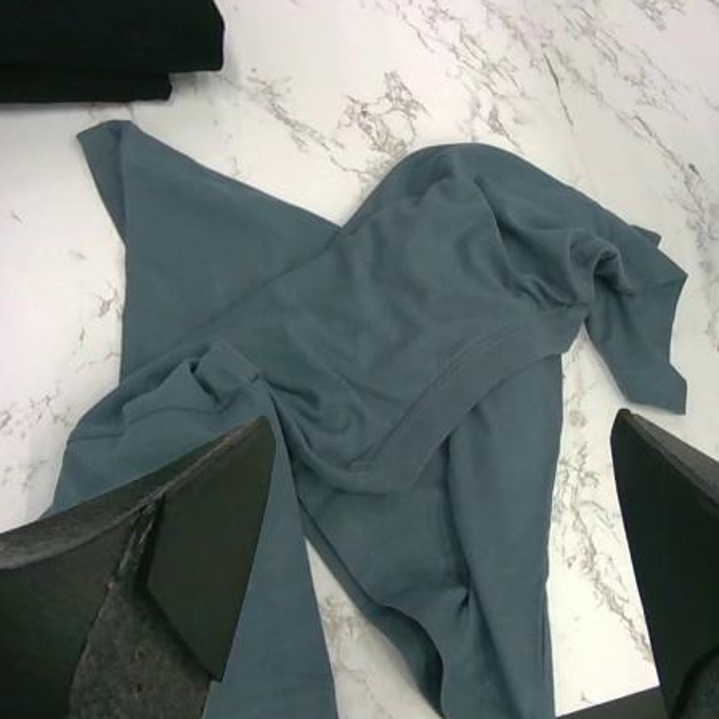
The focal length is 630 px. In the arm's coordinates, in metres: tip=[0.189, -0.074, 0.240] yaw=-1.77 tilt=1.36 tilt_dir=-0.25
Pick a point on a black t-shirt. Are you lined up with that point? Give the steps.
Black t-shirt: at (61, 23)
Going straight down, the gripper lands at: (341, 570)
Gap right in the picture ≈ -0.200 m
Gap up in the picture ≈ 0.300 m
Picture right, in the arm's axes = (cos(yaw), sin(yaw)) = (cos(-1.77), sin(-1.77)) = (-0.198, -0.980)
Picture up, in the arm's axes = (-sin(yaw), cos(yaw)) = (0.980, -0.198)
Move = gap right · picture right + gap up · picture up = -0.200 · (-0.198, -0.980) + 0.300 · (0.980, -0.198) = (0.334, 0.137) m
Goal = tip + move = (0.189, -0.074) + (0.334, 0.137) = (0.523, 0.063) m
Length of the move = √(0.334² + 0.137²) = 0.361 m
Lined up (within 0.02 m)? 0.361 ≥ 0.02, so no
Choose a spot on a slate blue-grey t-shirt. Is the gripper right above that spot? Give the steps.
Slate blue-grey t-shirt: at (405, 320)
Going straight down, the gripper lands at: (341, 570)
Gap right in the picture ≈ 0.026 m
Gap up in the picture ≈ 0.147 m
Picture right, in the arm's axes = (cos(yaw), sin(yaw)) = (cos(-1.77), sin(-1.77)) = (-0.198, -0.980)
Picture up, in the arm's axes = (-sin(yaw), cos(yaw)) = (0.980, -0.198)
Move = gap right · picture right + gap up · picture up = 0.026 · (-0.198, -0.980) + 0.147 · (0.980, -0.198) = (0.139, -0.055) m
Goal = tip + move = (0.189, -0.074) + (0.139, -0.055) = (0.328, -0.129) m
Length of the move = √(0.139² + (-0.055)²) = 0.149 m
Lined up (within 0.02 m)? 0.149 ≥ 0.02, so no
